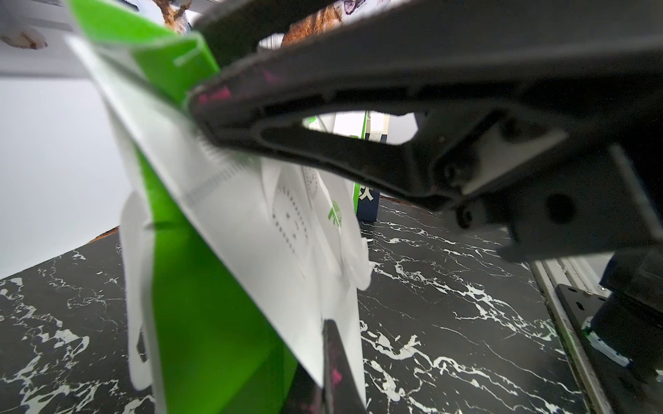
Of point column 449, row 378 and point column 539, row 303, nearest the camera position is point column 449, row 378.
The distance from the camera to point column 507, row 345 is 11in.
Looking at point column 54, row 89 and point column 99, row 130, what sits nearer the lens is point column 54, row 89.
Point column 538, row 279 and point column 57, row 72 differ in depth, and the closer of them is point column 57, row 72.
distance from point column 507, row 345 to point column 449, row 378 is roughly 4in
